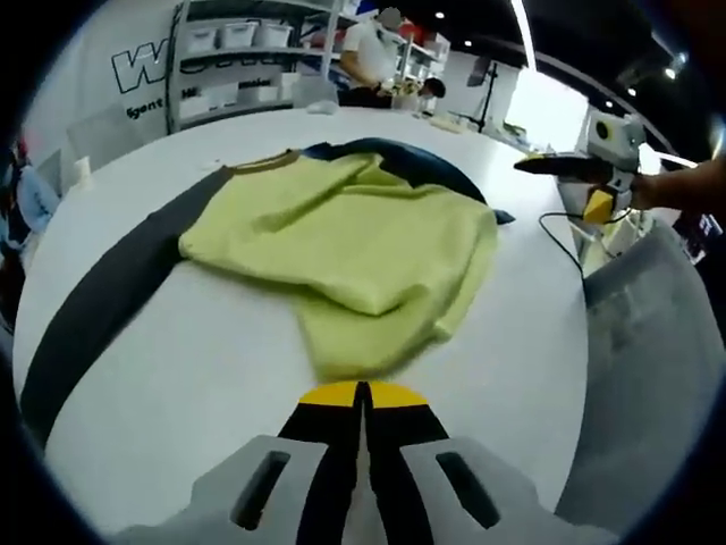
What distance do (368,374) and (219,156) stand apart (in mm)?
451

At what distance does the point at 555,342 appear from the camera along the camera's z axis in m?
0.162

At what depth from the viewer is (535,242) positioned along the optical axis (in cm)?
29.1

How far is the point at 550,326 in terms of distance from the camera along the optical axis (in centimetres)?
17.5

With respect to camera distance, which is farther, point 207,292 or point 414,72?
point 414,72

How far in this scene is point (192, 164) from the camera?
1.047 feet

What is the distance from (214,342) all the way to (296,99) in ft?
7.836

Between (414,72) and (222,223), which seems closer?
(222,223)

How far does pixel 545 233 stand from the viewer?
0.327 metres

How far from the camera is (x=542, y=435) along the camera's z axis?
101mm

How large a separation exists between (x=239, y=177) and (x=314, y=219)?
6.05 inches

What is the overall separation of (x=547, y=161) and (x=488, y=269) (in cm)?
17.6

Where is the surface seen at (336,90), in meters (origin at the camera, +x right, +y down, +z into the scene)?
(-0.309, -1.797, 1.874)

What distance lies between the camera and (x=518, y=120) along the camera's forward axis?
347.8 centimetres

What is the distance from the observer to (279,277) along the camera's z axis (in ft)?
0.525

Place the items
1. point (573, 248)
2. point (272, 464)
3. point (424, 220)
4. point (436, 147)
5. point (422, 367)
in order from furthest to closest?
point (436, 147)
point (573, 248)
point (424, 220)
point (422, 367)
point (272, 464)

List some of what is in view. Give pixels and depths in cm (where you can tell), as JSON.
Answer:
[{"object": "white table", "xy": [193, 362], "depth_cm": 10.8}, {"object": "dark template strip", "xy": [102, 305]}]

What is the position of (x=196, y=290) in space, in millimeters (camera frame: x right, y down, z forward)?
(-126, 13, 145)
